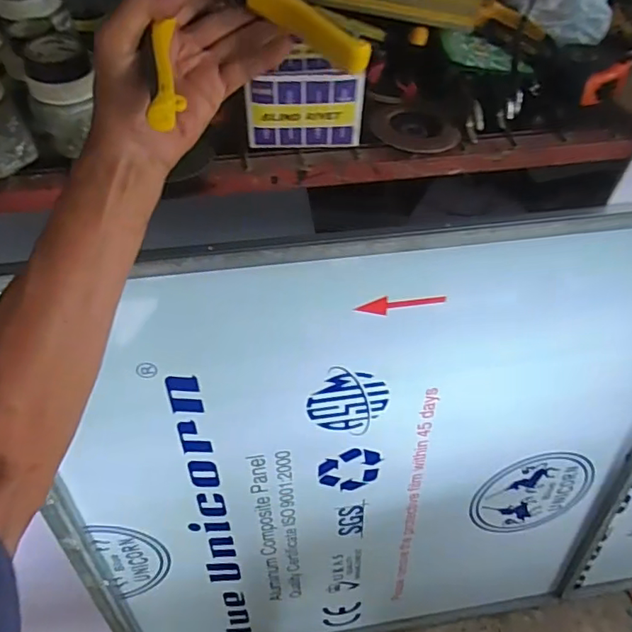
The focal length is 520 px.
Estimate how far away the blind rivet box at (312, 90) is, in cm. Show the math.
Edges: (245, 96), (364, 96)
Physical span ≈ 11.6 cm
Apparent span = 364 − 245 = 119 px
Distance from the camera = focal length × physical span ÷ apparent span = 520 × 11.6 ÷ 119 = 50.7 cm
